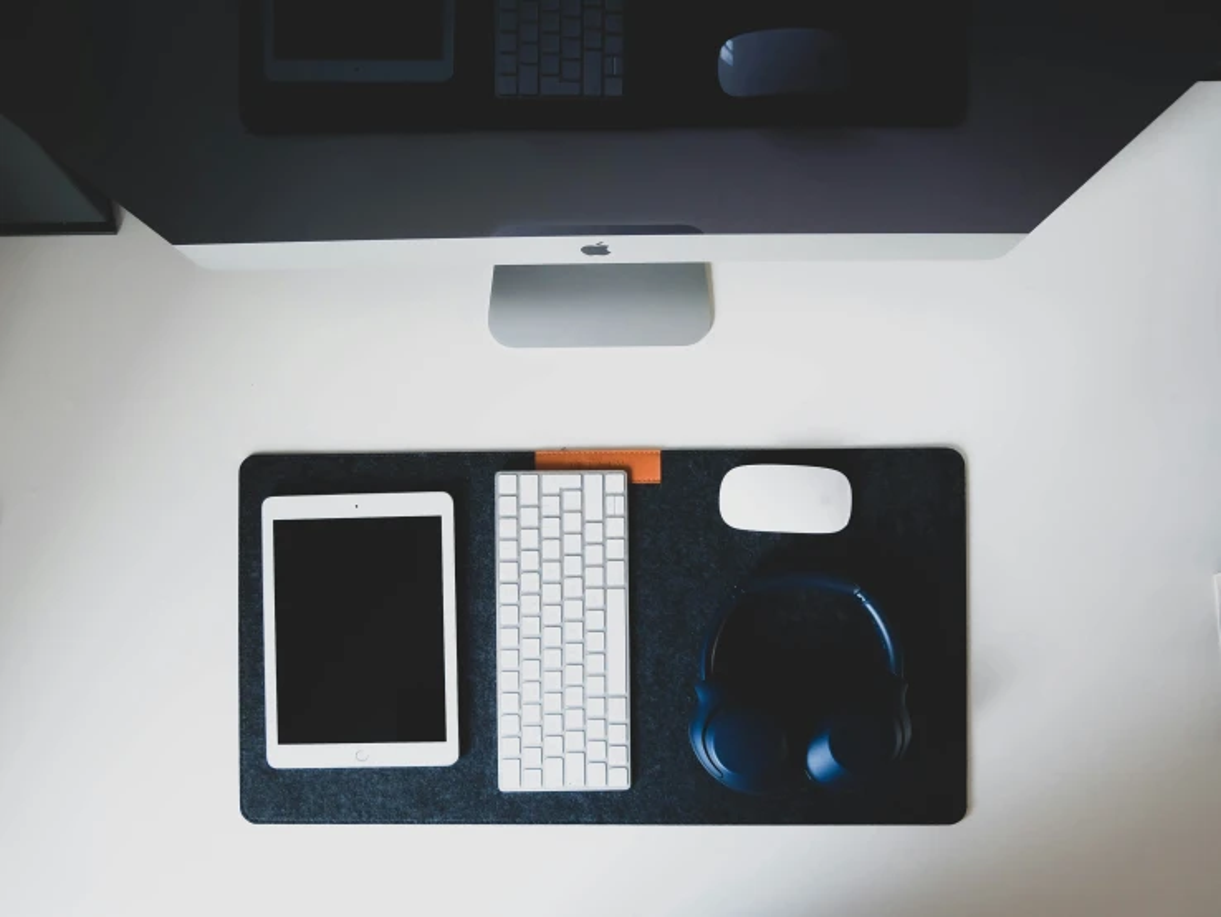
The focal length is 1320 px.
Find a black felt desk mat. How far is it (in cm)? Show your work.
Pixel: (660, 638)
Edges: (239, 677), (963, 608)
Size in the image = √((963 - 239)² + (677 - 608)²) = 727 px
Real size ≈ 64.7 cm
Depth = focal length × real size / size in the image = 1320 × 64.7 / 727 = 117.5 cm
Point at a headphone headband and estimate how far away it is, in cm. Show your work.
Pixel: (798, 586)
Edges: (720, 614), (882, 614)
Size in the image = 882 - 720 = 162 px
Real size ≈ 14.0 cm
Depth = focal length × real size / size in the image = 1320 × 14.0 / 162 = 114.1 cm
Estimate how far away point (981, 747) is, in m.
1.18
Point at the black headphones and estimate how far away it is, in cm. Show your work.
Pixel: (766, 739)
Edges: (690, 737), (905, 692)
Size in the image = √((905 - 690)² + (737 - 692)²) = 220 px
Real size ≈ 18.4 cm
Depth = focal length × real size / size in the image = 1320 × 18.4 / 220 = 110.4 cm
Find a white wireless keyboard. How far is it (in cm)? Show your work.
Pixel: (563, 631)
Edges: (560, 472), (563, 787)
Size in the image = √((563 - 560)² + (787 - 472)²) = 315 px
Real size ≈ 27.8 cm
Depth = focal length × real size / size in the image = 1320 × 27.8 / 315 = 116.5 cm
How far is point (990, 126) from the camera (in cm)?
94.3
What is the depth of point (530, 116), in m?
0.94
